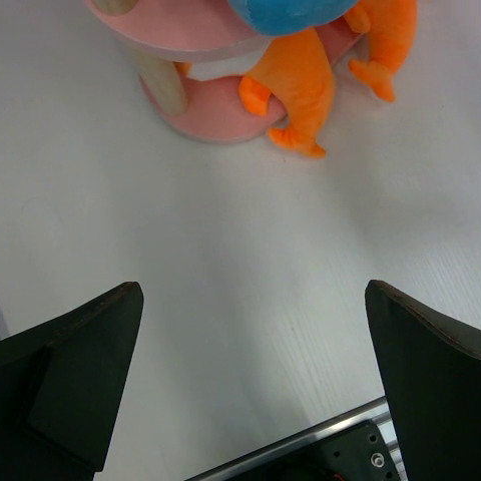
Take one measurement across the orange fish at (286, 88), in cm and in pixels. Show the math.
True size ≈ 9.0 cm
Endpoints: (241, 82), (333, 96)
Size in the image = √((333 − 241)² + (96 − 82)²) = 93 px
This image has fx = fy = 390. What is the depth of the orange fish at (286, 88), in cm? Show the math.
Depth = focal length × true size / size in the image = 390 × 9.0 / 93 = 37.7 cm
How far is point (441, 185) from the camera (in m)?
0.424
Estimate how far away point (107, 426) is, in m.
0.116
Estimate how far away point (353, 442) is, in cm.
40.3
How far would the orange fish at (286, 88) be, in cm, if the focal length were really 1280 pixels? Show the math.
Depth = focal length × true size / size in the image = 1280 × 9.0 / 93 = 123.9 cm
